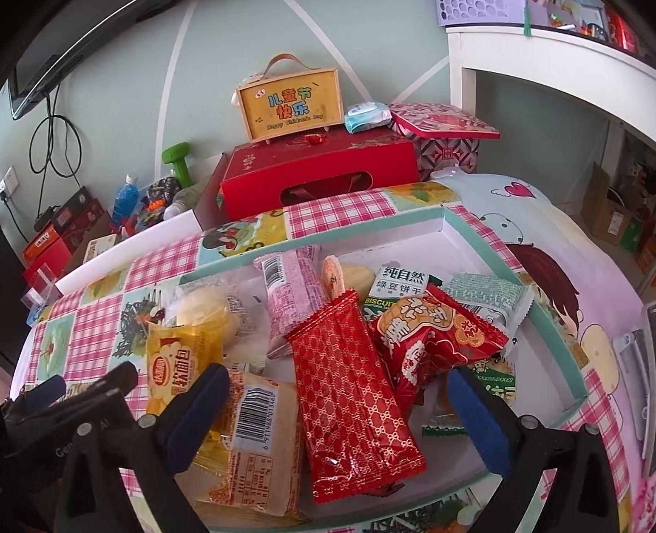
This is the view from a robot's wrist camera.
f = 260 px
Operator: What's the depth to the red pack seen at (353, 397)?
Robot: 122 mm
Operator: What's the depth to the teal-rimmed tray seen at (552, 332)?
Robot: 135 mm
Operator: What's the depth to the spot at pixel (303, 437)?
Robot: 124 mm
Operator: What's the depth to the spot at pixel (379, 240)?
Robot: 266 mm
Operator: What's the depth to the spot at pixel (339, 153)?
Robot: 402 mm
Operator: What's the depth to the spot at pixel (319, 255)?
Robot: 262 mm
